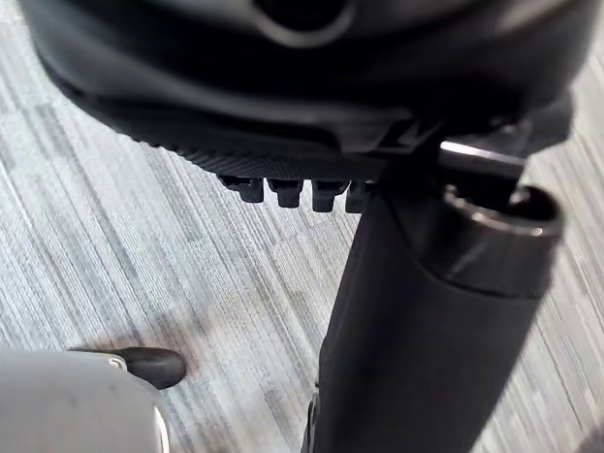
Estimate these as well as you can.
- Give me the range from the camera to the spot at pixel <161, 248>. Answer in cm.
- 51.8 cm
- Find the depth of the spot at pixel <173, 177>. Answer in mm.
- 547 mm
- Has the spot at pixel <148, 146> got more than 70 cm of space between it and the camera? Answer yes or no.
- no
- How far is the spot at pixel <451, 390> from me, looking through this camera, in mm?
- 61 mm
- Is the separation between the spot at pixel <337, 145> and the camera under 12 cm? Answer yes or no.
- yes
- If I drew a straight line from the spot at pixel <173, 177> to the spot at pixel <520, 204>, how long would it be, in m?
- 0.573 m
